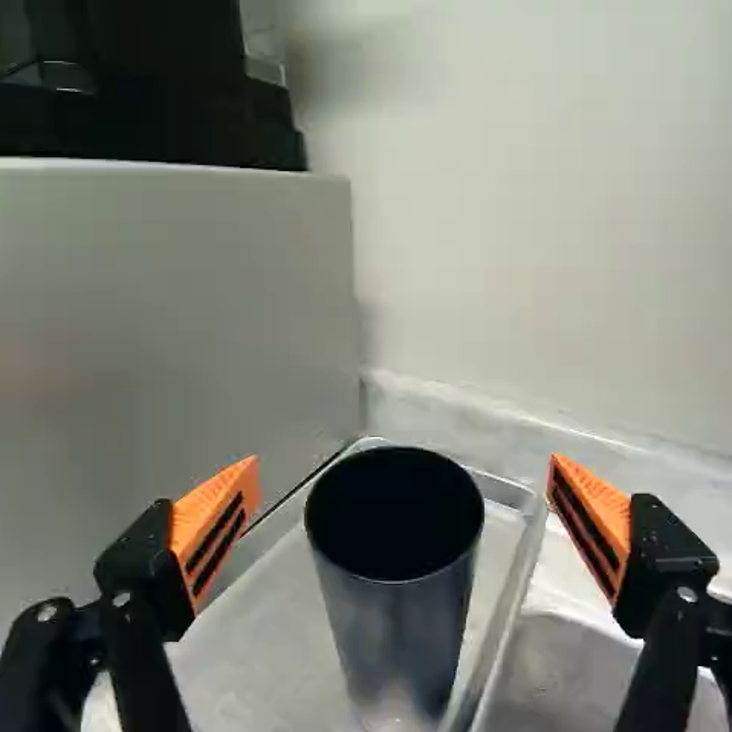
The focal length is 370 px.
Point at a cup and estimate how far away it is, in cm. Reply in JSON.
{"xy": [395, 515], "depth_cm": 23.0}
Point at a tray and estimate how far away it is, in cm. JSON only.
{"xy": [255, 665], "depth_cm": 26.7}
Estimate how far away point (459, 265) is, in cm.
39.9
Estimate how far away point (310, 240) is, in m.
0.321
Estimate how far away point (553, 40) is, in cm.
28.9
